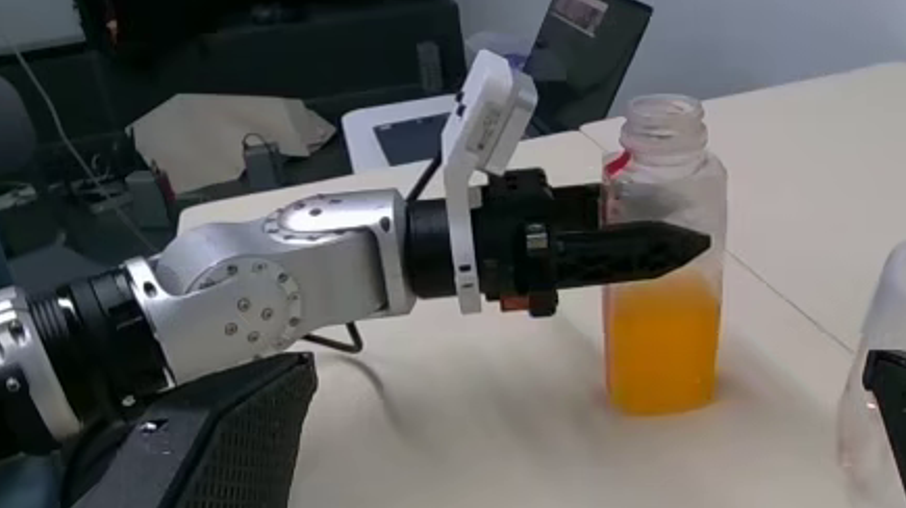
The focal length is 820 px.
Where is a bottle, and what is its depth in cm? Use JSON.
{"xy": [665, 321], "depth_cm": 38.8}
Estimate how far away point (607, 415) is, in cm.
43.1
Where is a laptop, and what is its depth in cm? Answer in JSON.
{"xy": [594, 28], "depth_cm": 116.8}
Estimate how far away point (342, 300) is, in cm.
38.0
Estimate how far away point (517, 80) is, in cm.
33.6
